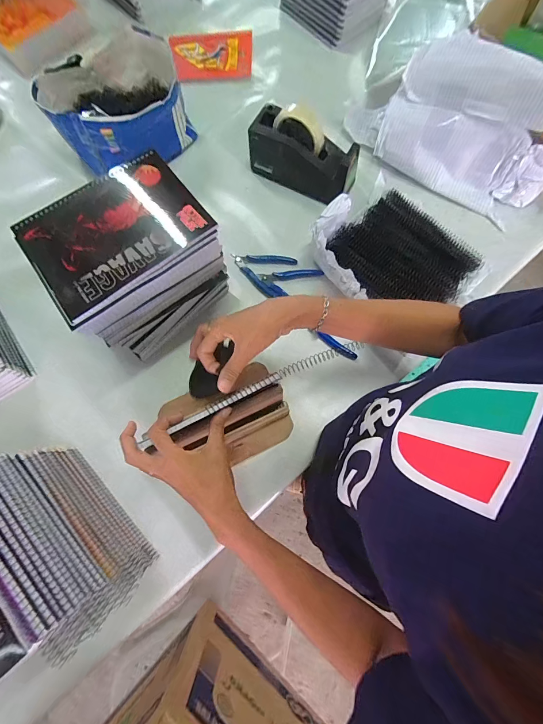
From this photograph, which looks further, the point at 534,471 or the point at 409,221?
the point at 409,221

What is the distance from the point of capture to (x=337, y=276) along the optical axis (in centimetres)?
51.0

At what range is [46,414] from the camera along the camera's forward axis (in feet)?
1.770

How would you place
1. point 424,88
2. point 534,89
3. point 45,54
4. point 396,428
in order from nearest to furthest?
point 396,428 → point 534,89 → point 424,88 → point 45,54

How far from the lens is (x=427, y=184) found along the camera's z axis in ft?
2.038

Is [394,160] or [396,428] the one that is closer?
[396,428]

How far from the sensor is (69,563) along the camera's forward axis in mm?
342

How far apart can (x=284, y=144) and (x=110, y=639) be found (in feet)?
2.648

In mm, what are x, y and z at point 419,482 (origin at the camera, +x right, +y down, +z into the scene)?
(113, 93, 244)

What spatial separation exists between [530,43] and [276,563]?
3.160ft

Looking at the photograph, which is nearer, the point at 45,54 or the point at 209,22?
the point at 45,54

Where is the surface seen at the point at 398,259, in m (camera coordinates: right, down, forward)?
(0.227, -0.183, 0.573)

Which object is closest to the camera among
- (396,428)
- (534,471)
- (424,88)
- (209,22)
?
(534,471)

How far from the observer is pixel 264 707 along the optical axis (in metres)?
0.520

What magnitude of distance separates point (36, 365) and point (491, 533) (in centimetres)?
64.7

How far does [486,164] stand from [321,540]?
687 mm

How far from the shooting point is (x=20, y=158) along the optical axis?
2.091ft

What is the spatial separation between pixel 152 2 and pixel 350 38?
446mm

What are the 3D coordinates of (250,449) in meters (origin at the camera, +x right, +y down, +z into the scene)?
(-0.033, 0.138, 0.507)

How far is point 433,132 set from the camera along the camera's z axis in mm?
574

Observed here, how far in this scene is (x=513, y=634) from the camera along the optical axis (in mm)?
152

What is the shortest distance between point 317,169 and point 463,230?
294 mm

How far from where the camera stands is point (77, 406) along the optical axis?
0.538m
